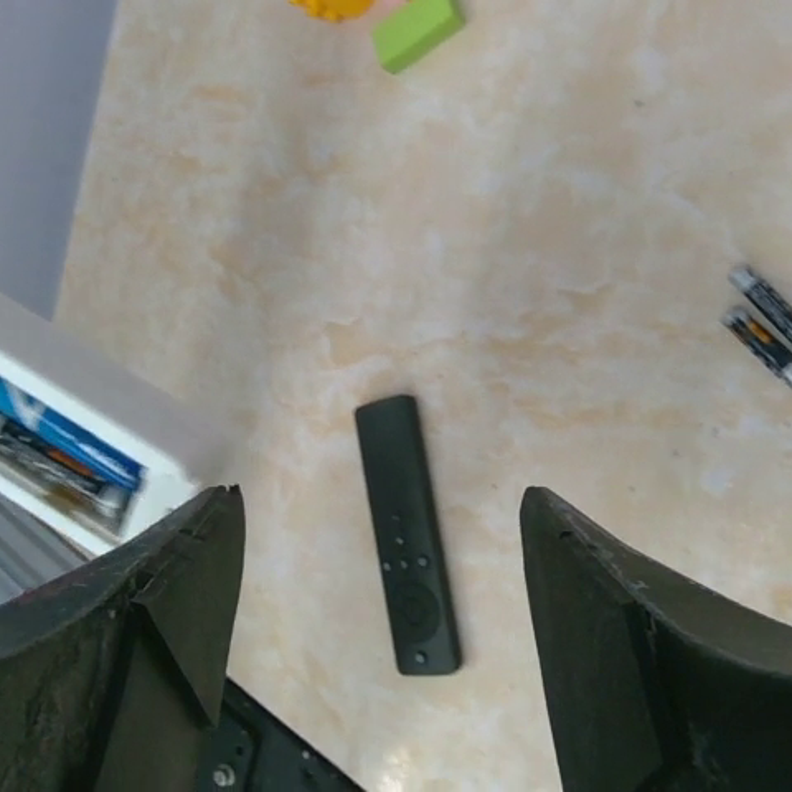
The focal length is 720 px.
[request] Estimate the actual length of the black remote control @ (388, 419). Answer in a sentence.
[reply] The longest visible dimension of the black remote control @ (388, 419) is 14.9 centimeters.
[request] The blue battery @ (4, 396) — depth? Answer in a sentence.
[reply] The blue battery @ (4, 396) sits 15.1 centimeters from the camera.
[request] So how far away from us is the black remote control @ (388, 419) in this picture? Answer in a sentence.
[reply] The distance from the camera to the black remote control @ (388, 419) is 39.5 centimeters.
